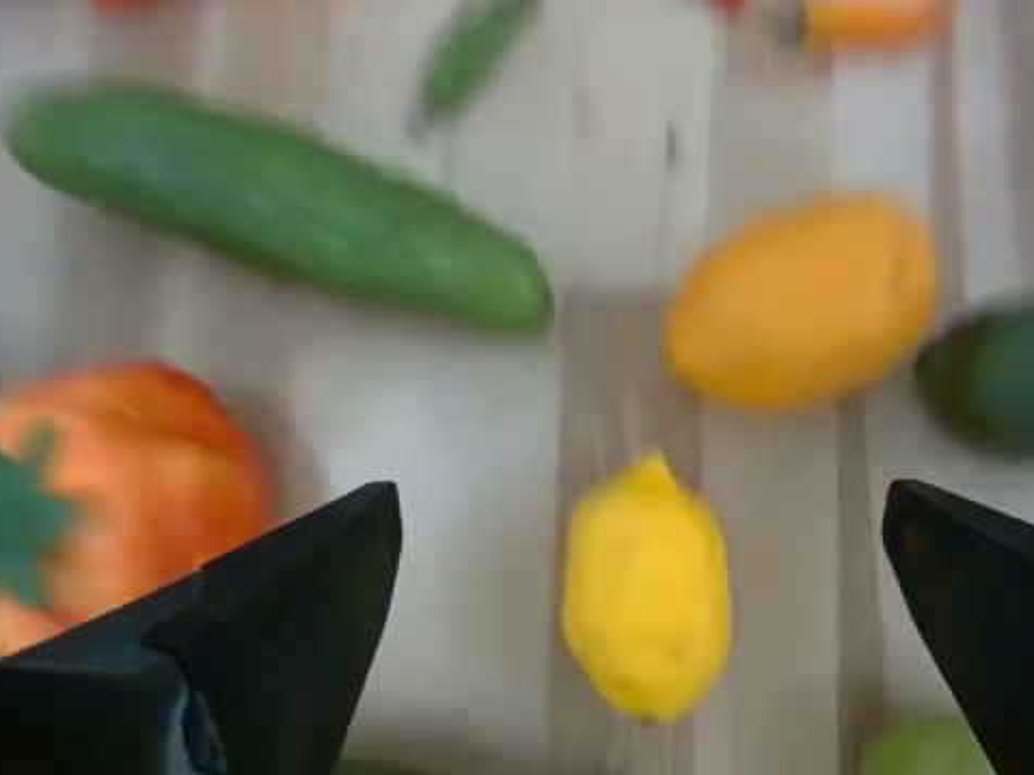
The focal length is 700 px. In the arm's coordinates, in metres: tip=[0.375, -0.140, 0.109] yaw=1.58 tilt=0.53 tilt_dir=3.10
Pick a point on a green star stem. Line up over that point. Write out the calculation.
Green star stem: at (5, 523)
Spot straight below the gripper: (611, 519)
Gap right in the image: about -0.143 m
Gap up in the image: about -0.001 m
Image right, in the arm's axes = (cos(yaw), sin(yaw)) = (cos(1.58), sin(1.58)) = (-0.009, 1.000)
Image up, in the arm's axes = (-sin(yaw), cos(yaw)) = (-1.000, -0.009)
Move = gap right * image right + gap up * image up = -0.143 * (-0.009, 1.000) + (-0.001) * (-1.000, -0.009) = (0.002, -0.143) m
Target = tip + move = (0.375, -0.140) + (0.002, -0.143) = (0.377, -0.283) m
Length of the move = sqrt(0.002^2 + (-0.143)^2) = 0.143 m
Lined up to begin with (within 0.02 m)? 0.143 >= 0.02, so no
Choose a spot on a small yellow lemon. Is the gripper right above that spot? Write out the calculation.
Small yellow lemon: at (648, 583)
Spot straight below the gripper: (611, 519)
Gap right in the image: about 0.008 m
Gap up in the image: about -0.015 m
Image right, in the arm's axes = (cos(yaw), sin(yaw)) = (cos(1.58), sin(1.58)) = (-0.009, 1.000)
Image up, in the arm's axes = (-sin(yaw), cos(yaw)) = (-1.000, -0.009)
Move = gap right * image right + gap up * image up = 0.008 * (-0.009, 1.000) + (-0.015) * (-1.000, -0.009) = (0.015, 0.008) m
Target = tip + move = (0.375, -0.140) + (0.015, 0.008) = (0.390, -0.132) m
Length of the move = sqrt(0.015^2 + 0.008^2) = 0.017 m
Lined up (within 0.02 m)? 0.017 < 0.02, so yes
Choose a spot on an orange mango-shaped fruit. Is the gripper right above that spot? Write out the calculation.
Orange mango-shaped fruit: at (804, 298)
Spot straight below the gripper: (611, 519)
Gap right in the image: about 0.051 m
Gap up in the image: about 0.058 m
Image right, in the arm's axes = (cos(yaw), sin(yaw)) = (cos(1.58), sin(1.58)) = (-0.009, 1.000)
Image up, in the arm's axes = (-sin(yaw), cos(yaw)) = (-1.000, -0.009)
Move = gap right * image right + gap up * image up = 0.051 * (-0.009, 1.000) + 0.058 * (-1.000, -0.009) = (-0.058, 0.050) m
Target = tip + move = (0.375, -0.140) + (-0.058, 0.050) = (0.317, -0.090) m
Length of the move = sqrt((-0.058)^2 + 0.050^2) = 0.077 m
Lined up (within 0.02 m)? 0.077 >= 0.02, so no
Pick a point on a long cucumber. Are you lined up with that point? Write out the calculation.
Long cucumber: at (273, 199)
Spot straight below the gripper: (611, 519)
Gap right in the image: about -0.094 m
Gap up in the image: about 0.089 m
Image right, in the arm's axes = (cos(yaw), sin(yaw)) = (cos(1.58), sin(1.58)) = (-0.009, 1.000)
Image up, in the arm's axes = (-sin(yaw), cos(yaw)) = (-1.000, -0.009)
Move = gap right * image right + gap up * image up = -0.094 * (-0.009, 1.000) + 0.089 * (-1.000, -0.009) = (-0.088, -0.095) m
Target = tip + move = (0.375, -0.140) + (-0.088, -0.095) = (0.287, -0.235) m
Length of the move = sqrt((-0.088)^2 + (-0.095)^2) = 0.129 m
Lined up (within 0.02 m)? 0.129 >= 0.02, so no
